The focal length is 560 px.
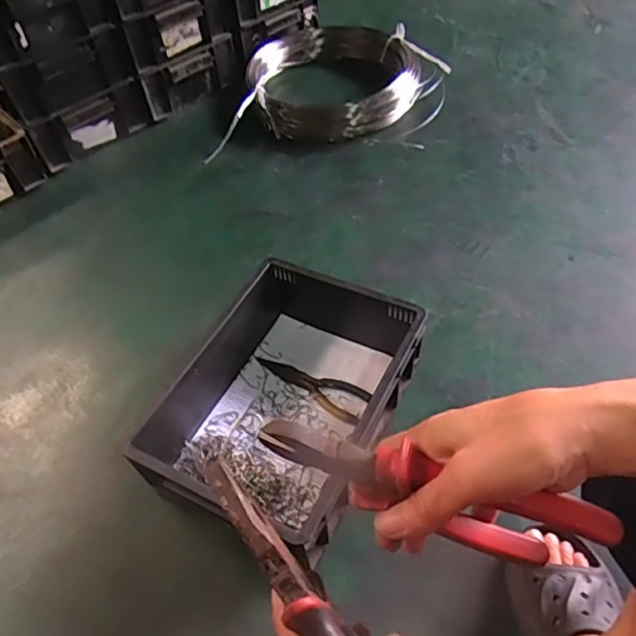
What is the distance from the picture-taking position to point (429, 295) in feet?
2.906

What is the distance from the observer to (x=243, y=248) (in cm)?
99.0

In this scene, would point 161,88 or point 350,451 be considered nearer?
point 350,451

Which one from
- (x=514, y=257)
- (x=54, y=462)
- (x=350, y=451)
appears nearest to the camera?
(x=350, y=451)

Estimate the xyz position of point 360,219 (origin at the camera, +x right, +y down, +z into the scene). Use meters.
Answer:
(0.077, -0.177, 1.013)

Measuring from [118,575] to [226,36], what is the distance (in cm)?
110.9

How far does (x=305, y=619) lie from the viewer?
0.246 meters

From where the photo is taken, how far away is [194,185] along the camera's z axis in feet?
3.659

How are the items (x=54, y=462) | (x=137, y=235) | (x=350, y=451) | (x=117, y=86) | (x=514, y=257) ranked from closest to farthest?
(x=350, y=451) → (x=54, y=462) → (x=514, y=257) → (x=137, y=235) → (x=117, y=86)

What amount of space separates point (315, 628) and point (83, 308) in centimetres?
80.6

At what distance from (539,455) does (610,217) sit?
854 mm

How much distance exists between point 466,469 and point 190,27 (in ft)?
3.970

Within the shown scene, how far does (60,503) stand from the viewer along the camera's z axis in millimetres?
718

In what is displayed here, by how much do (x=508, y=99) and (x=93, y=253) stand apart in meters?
0.922

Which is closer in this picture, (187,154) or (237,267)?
(237,267)

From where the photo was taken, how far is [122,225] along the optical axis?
1060mm

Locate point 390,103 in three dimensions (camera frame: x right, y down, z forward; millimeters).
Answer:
(153, -454, 1182)

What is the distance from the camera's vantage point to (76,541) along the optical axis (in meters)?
0.684

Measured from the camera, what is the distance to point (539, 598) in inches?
21.71

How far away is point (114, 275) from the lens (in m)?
0.980

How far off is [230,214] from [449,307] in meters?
0.446

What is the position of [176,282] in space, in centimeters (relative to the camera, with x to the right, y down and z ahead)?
(-24.2, -6.0, 96.0)

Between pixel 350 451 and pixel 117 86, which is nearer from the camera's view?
pixel 350 451
